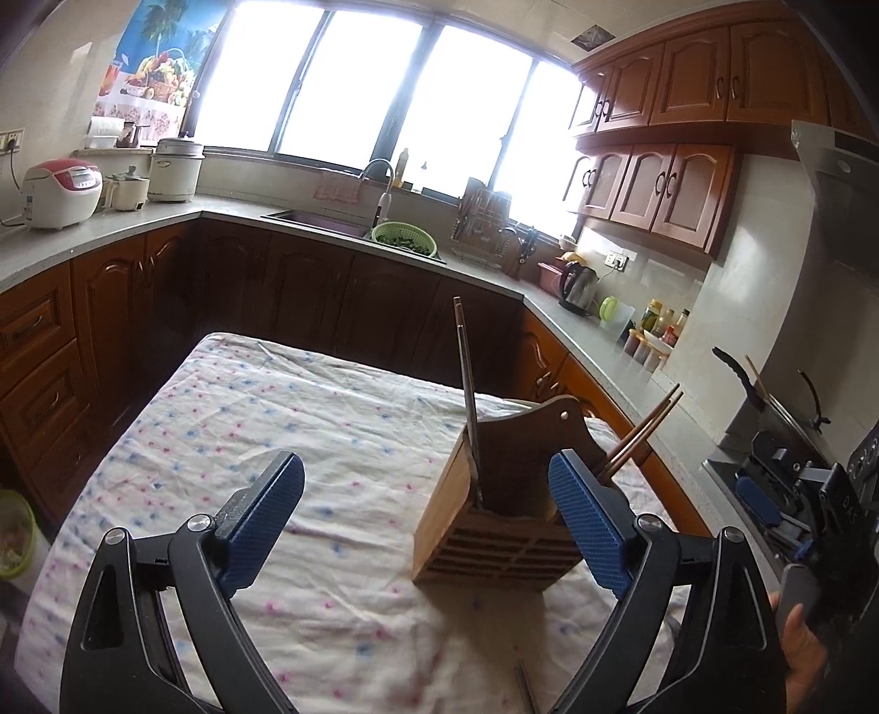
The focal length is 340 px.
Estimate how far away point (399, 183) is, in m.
1.62
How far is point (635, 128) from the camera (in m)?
0.94
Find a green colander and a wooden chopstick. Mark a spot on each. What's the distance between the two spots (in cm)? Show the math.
Green colander: pixel (389, 234), depth ~ 152.3 cm
Wooden chopstick: pixel (627, 452), depth ~ 25.2 cm
Offset in the image plane ~ 75.7 cm
Depth offset = 152.3 - 25.2 = 127.1 cm
Distance = sqrt(offset in the image plane**2 + depth offset**2) = sqrt(75.7**2 + 127.1**2) = 147.9 cm
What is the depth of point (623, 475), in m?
0.50
